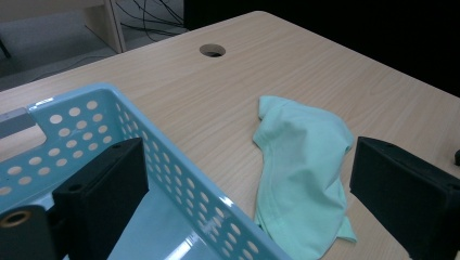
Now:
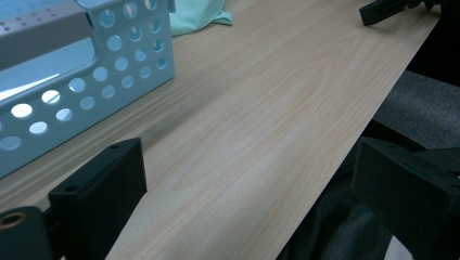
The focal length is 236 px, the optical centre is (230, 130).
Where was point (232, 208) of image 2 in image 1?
out of view
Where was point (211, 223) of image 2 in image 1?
out of view
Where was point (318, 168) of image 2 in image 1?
out of view
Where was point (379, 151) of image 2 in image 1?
on the gripper
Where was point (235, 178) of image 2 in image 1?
out of view
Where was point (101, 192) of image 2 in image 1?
on the gripper
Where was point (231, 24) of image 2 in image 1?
[353, 239]
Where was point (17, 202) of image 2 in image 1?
out of view
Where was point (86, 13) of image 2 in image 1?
moved
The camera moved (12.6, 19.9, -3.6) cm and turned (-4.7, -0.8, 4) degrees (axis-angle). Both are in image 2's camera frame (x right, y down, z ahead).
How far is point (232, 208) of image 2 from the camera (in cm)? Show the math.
Same point in image 1: out of view, so can't triangulate
Depth by eye ≈ 13.6 cm
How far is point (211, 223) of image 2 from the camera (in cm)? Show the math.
Same point in image 1: out of view, so can't triangulate
Depth by eye ≈ 13.0 cm
